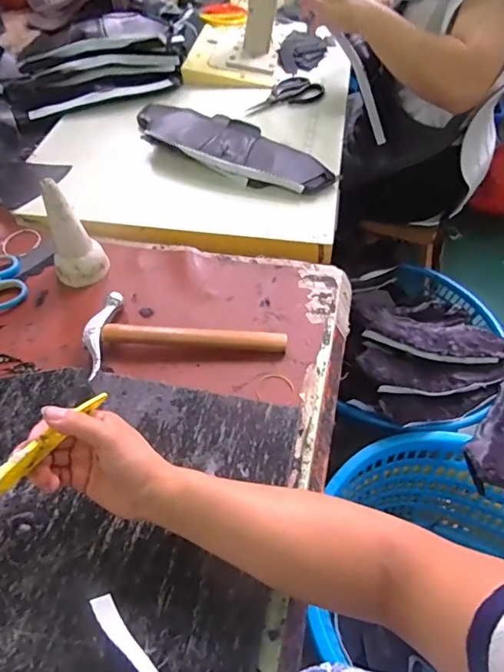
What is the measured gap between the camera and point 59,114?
0.890 meters

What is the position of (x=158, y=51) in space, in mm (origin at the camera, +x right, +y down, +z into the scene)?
(-186, -564, 915)

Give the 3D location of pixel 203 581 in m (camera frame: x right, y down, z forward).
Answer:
(-0.041, 0.208, 0.390)

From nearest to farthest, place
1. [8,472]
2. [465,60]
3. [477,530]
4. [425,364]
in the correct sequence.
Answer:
1. [8,472]
2. [465,60]
3. [425,364]
4. [477,530]

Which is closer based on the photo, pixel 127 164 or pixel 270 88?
pixel 127 164

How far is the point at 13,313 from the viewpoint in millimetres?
614

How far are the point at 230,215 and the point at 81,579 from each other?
50.3 cm

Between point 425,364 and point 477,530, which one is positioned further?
point 477,530

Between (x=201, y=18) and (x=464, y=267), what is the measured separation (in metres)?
1.197

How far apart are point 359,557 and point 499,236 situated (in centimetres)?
164.7

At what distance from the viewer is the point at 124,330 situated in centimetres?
55.3

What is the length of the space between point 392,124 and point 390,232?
265mm

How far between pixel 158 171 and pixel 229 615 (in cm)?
65.5

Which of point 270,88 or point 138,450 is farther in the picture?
point 270,88

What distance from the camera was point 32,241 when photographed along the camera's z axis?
2.289ft

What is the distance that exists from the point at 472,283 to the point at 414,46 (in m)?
1.178

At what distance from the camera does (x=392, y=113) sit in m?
0.909

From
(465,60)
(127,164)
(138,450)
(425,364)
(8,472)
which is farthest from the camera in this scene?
(425,364)

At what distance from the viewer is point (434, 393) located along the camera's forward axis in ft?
2.790

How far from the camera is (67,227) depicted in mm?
584

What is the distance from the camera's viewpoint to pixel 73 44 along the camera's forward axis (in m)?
0.900

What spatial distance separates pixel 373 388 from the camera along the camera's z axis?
819 mm

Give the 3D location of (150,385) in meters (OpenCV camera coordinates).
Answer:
(-0.114, 0.056, 0.516)
